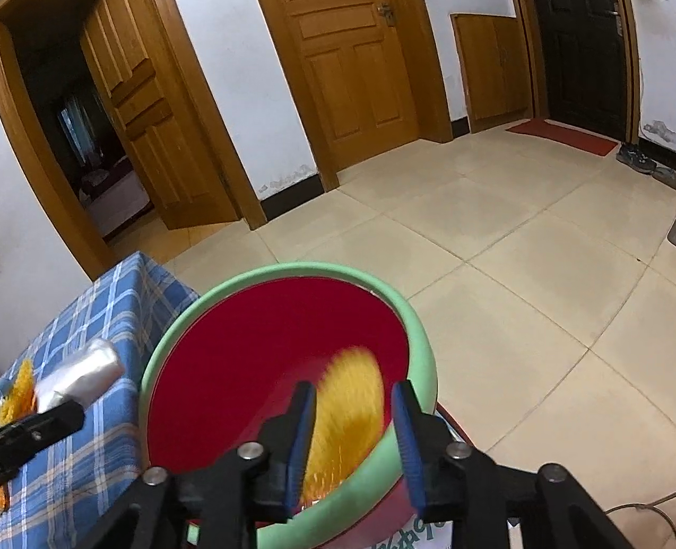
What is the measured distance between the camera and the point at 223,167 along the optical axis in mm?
1458

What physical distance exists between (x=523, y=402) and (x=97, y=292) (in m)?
0.85

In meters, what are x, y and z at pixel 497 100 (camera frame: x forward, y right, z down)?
(1.976, 1.158, -1.337)

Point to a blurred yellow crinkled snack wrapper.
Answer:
[351, 416]

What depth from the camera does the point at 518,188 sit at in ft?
4.33

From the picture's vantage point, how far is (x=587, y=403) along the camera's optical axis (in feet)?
1.78

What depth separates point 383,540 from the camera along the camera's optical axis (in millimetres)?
273

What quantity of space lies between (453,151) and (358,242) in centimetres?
102.3

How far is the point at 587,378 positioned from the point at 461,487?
798mm

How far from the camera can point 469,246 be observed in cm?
109.1

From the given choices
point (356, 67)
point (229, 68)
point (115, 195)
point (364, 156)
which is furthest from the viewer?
point (115, 195)

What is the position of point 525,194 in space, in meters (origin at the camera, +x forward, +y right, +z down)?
(1.265, 0.834, -0.382)

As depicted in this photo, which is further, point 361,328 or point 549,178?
point 549,178

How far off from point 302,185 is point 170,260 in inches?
35.86

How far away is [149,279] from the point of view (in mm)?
420

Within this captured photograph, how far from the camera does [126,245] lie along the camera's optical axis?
2462 millimetres

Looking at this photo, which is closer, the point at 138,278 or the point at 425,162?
the point at 138,278

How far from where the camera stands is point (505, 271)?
946 millimetres
